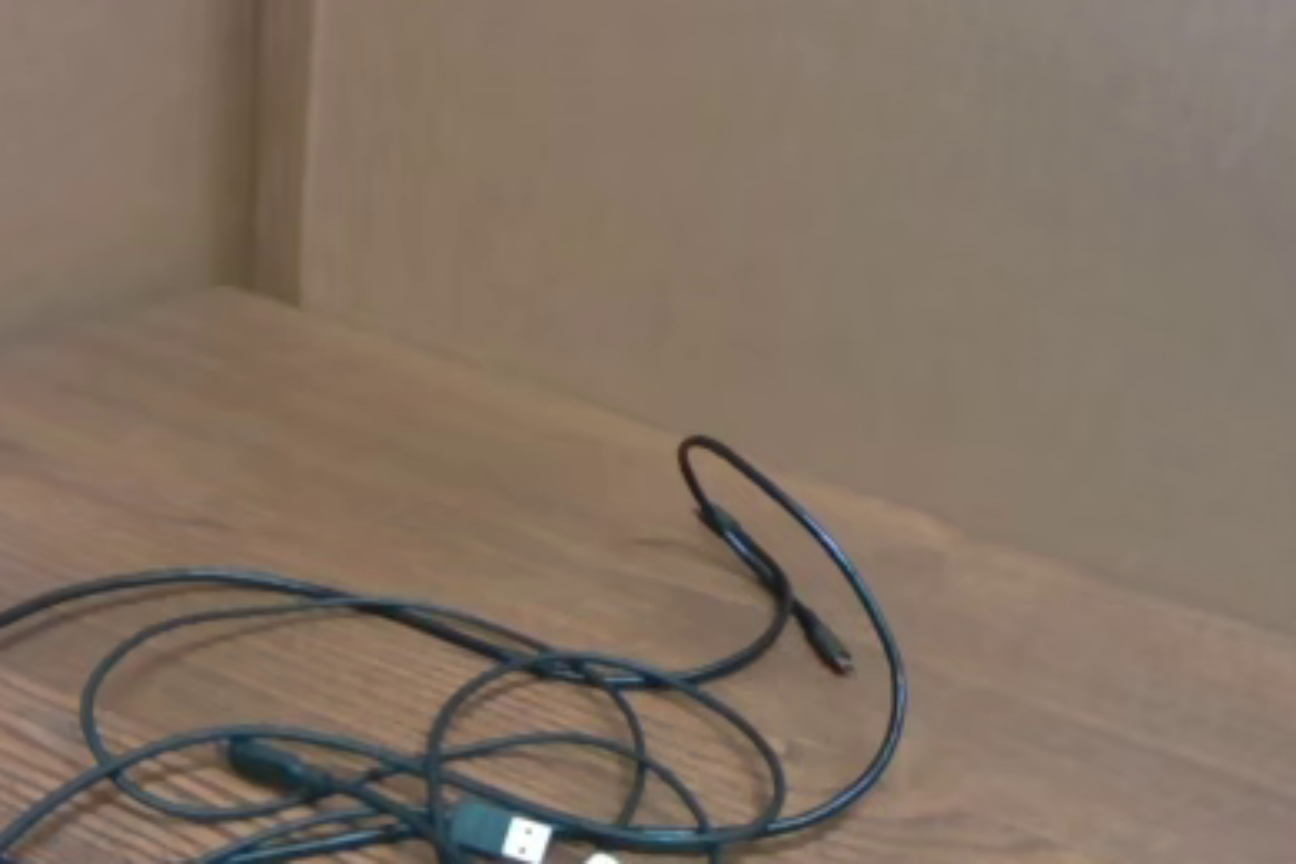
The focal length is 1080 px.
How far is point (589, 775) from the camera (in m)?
0.374
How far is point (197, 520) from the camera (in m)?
0.467
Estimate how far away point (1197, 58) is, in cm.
49.8
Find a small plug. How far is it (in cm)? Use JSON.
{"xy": [493, 832], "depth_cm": 33.1}
